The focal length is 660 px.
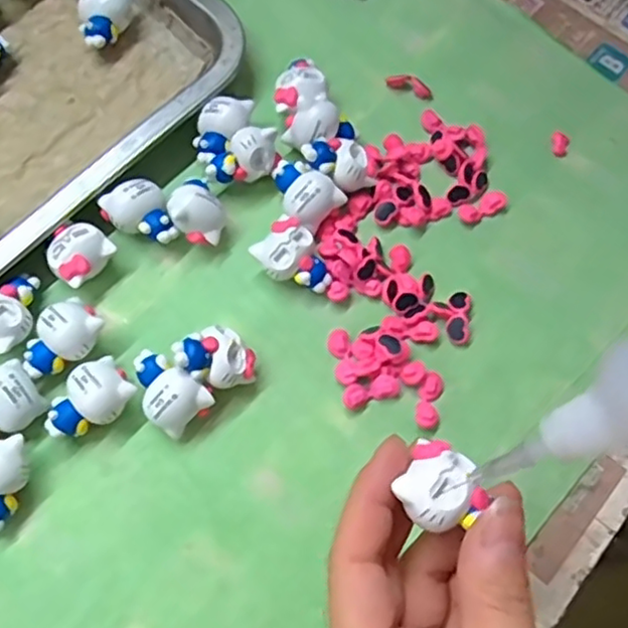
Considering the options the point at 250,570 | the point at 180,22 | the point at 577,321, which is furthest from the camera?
the point at 180,22

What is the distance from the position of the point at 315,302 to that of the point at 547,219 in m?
0.119

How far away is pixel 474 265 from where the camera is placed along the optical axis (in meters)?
0.298

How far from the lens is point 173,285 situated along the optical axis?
290 millimetres

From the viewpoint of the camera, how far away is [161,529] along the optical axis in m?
0.254

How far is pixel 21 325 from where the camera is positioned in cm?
26.4

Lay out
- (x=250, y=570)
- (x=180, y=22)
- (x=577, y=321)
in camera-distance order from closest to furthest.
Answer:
1. (x=250, y=570)
2. (x=577, y=321)
3. (x=180, y=22)

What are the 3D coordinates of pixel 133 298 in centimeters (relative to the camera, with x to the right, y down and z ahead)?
(-7.9, -0.7, 28.7)

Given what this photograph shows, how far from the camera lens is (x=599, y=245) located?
30.7cm

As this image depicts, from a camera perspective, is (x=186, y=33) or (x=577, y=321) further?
(x=186, y=33)

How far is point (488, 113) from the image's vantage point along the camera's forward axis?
1.072ft

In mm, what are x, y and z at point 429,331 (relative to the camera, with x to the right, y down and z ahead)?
(49, 7, 280)

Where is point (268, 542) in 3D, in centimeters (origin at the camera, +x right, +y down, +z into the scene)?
(-1.8, 8.8, 25.2)

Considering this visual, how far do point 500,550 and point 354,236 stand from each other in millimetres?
156

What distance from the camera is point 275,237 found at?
0.917ft

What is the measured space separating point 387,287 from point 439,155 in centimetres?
7.2

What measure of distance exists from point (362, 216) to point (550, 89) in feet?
0.411

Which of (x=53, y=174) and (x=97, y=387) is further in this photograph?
(x=53, y=174)

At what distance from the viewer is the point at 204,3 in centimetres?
31.9

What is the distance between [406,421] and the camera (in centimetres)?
27.2

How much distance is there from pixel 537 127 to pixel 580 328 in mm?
106

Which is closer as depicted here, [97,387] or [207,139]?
[97,387]

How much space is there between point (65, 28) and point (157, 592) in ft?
0.886
